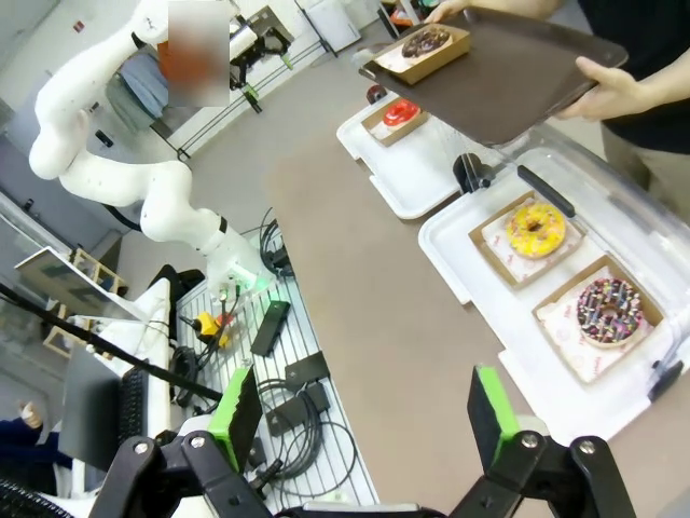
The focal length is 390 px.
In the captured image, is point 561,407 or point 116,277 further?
point 116,277

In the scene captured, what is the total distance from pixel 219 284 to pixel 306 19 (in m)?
3.383

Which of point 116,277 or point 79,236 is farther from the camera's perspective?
point 79,236

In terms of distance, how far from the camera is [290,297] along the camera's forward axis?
39.76 inches

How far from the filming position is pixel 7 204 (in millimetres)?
3052

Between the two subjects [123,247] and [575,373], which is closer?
[575,373]

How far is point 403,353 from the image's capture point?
23.42 inches

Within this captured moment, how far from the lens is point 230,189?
2.990m

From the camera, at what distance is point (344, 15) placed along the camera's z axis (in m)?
3.250

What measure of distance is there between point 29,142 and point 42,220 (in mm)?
979

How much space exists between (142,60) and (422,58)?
3706 millimetres

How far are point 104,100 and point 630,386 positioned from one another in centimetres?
441.0

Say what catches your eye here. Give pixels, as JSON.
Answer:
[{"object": "chocolate donut", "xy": [427, 43]}]

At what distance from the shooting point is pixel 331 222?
2.792ft

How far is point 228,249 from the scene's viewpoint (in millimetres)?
1024

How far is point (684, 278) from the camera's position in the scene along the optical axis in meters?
0.405

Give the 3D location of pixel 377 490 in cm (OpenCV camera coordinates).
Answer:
(4.5, 31.3, 49.2)

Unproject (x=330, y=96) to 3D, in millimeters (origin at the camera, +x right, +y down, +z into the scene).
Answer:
(-129, -1404, 3028)
